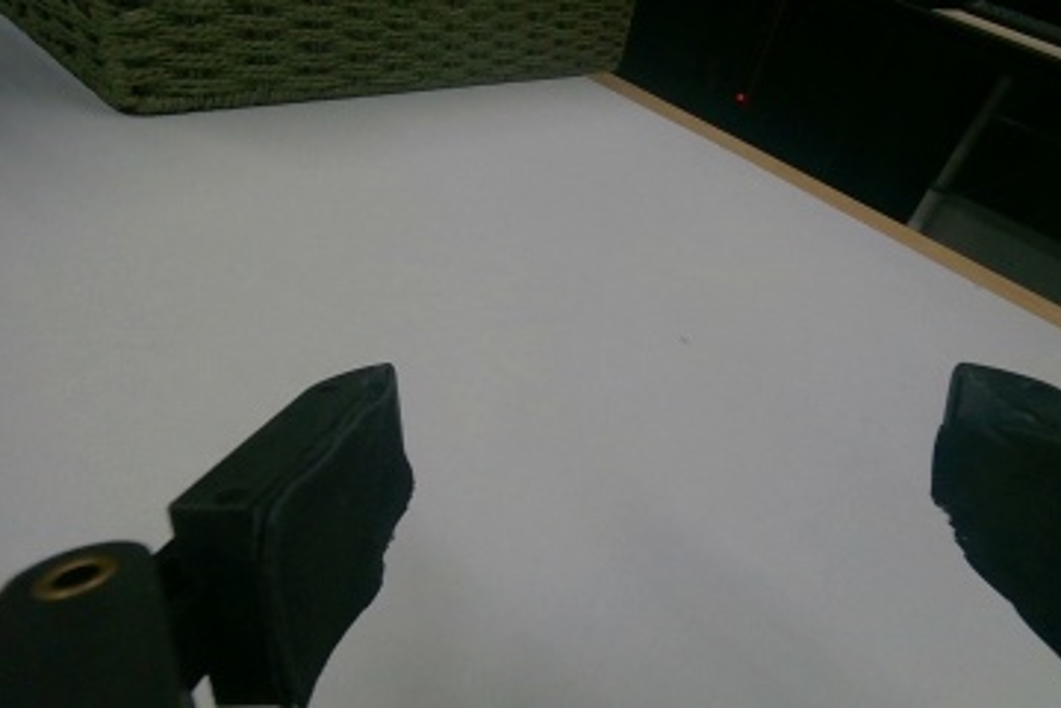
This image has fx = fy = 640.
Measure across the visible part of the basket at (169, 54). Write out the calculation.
Physical size: about 37.5 cm
Edge pixels: (57, 57), (620, 57)
Size in the image = 620 - 57 = 563 px
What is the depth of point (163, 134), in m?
0.29
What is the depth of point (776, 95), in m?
1.78
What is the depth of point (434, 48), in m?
0.40
